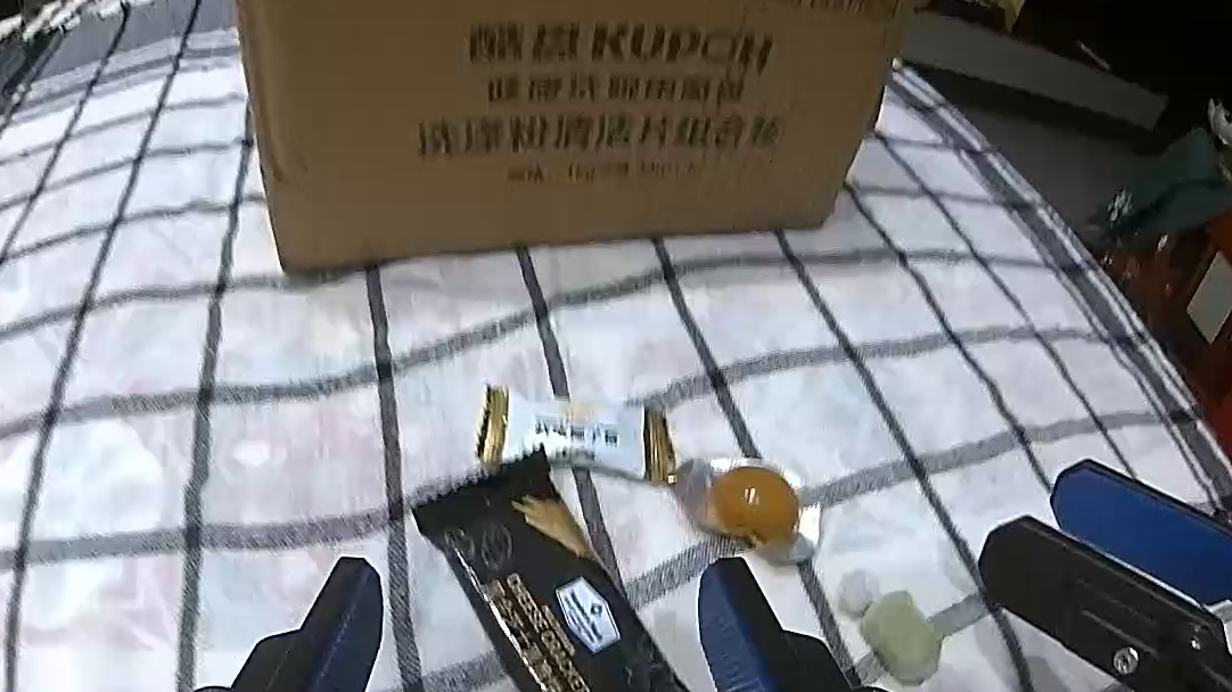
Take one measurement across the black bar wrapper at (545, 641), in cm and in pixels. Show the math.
Actual size ≈ 3.6 cm
Edge pixels: (503, 666), (625, 595)
Size in pixels = √((625 − 503)² + (666 − 595)²) = 141 px
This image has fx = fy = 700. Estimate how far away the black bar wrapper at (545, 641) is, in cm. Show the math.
Depth = focal length × actual size / size in pixels = 700 × 3.6 / 141 = 17.9 cm
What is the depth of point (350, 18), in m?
0.171
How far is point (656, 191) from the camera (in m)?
0.255
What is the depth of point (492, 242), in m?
0.258
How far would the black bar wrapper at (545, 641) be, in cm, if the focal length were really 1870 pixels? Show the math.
Depth = focal length × actual size / size in pixels = 1870 × 3.6 / 141 = 47.7 cm
